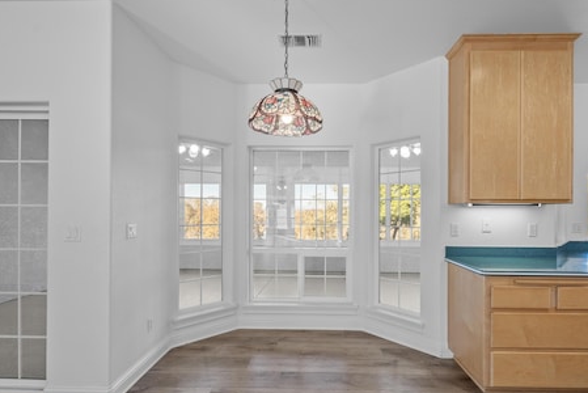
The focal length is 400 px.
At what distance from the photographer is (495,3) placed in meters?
2.92

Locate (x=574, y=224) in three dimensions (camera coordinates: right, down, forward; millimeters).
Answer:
(3059, 313, 4230)

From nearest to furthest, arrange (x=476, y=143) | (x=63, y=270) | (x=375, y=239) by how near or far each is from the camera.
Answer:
(x=63, y=270) → (x=476, y=143) → (x=375, y=239)

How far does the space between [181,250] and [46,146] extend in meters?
1.58

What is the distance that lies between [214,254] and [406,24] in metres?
2.92

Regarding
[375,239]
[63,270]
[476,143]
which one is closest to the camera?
[63,270]

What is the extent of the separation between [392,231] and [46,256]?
3197mm

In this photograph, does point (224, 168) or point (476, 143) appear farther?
point (224, 168)

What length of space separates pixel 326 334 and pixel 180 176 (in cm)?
232

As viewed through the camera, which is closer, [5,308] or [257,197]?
[5,308]

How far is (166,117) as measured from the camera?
3897 mm

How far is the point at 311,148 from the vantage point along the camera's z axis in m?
4.62

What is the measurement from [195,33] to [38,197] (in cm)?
179

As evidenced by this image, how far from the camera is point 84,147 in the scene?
2873mm

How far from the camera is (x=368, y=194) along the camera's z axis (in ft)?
14.6

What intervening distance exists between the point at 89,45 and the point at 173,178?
1426 millimetres

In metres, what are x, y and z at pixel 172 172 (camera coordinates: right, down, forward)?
(-1.20, -0.23, 4.01)

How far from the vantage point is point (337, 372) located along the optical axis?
10.6 ft

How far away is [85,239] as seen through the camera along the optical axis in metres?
2.83

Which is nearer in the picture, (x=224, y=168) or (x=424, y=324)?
(x=424, y=324)

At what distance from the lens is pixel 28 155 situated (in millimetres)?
3037

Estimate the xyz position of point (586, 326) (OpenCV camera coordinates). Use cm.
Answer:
(211, 94, 274)

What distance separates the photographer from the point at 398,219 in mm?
4255
